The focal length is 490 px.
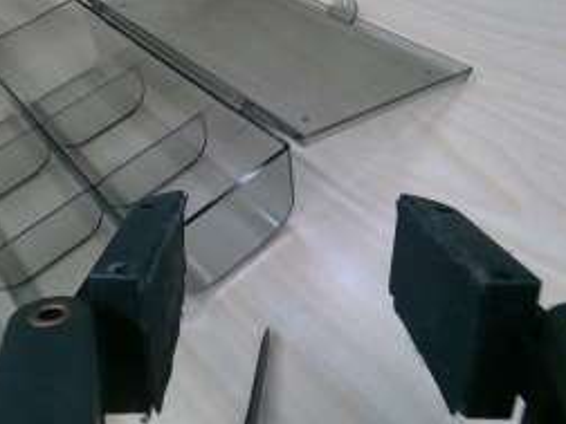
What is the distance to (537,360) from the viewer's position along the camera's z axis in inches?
2.77

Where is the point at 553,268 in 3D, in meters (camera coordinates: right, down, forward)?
(0.100, 0.021, 0.191)

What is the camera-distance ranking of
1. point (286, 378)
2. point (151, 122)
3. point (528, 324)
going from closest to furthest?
point (528, 324), point (286, 378), point (151, 122)

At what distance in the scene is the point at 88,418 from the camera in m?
0.05

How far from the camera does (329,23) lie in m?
0.30

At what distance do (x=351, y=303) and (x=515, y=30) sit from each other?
19.1cm

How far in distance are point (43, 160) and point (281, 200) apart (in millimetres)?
133

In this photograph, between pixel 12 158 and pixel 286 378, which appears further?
pixel 12 158

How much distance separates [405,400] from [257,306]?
6.2cm

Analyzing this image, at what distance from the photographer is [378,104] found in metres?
0.25

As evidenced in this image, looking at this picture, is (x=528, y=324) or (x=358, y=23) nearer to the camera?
(x=528, y=324)

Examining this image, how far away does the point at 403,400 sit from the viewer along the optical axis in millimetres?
168

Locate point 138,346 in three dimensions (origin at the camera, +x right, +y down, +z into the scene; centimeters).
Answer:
(-2.1, 1.9, 6.9)

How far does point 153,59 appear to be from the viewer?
241mm

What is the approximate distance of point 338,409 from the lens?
168mm

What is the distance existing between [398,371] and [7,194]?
7.94 inches

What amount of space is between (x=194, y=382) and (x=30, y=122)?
0.17m

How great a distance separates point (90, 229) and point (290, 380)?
0.374 feet

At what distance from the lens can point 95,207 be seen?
228 mm

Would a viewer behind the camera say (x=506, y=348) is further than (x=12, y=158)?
No

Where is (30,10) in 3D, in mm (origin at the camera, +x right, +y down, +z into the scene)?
(-194, -156, 353)

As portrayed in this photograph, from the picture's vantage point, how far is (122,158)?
0.808ft

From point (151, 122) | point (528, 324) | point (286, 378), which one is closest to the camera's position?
point (528, 324)
